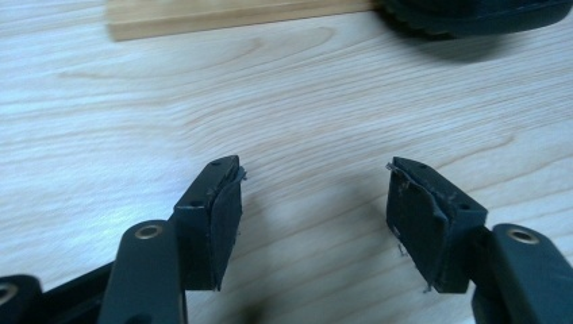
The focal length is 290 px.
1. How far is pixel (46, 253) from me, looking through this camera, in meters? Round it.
Its depth is about 0.10 m.
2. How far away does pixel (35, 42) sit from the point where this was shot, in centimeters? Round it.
About 15 cm.
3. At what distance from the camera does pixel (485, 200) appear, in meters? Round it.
Around 0.12 m.
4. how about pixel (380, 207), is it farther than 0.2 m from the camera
No.
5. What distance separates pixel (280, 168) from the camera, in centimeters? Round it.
It's about 12 cm away.
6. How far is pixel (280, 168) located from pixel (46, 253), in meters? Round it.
roughly 0.09 m
